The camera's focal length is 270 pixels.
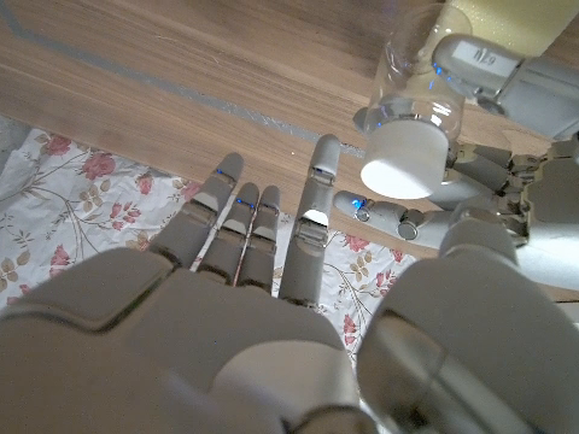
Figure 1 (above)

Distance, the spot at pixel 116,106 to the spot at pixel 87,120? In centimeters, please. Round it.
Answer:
11
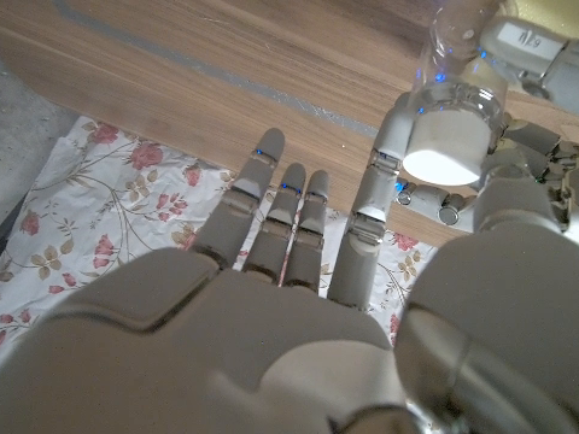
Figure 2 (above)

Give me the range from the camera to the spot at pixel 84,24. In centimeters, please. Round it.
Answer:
37
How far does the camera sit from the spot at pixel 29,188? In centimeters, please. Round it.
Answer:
60
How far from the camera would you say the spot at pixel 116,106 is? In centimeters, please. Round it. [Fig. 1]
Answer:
40
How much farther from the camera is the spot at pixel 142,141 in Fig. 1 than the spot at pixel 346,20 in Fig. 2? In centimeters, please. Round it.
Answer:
24
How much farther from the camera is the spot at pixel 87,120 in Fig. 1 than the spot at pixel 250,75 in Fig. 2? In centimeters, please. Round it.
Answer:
12
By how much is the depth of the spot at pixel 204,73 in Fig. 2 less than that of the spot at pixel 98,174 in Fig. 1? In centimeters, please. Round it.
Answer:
18
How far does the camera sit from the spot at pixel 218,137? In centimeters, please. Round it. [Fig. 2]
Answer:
50
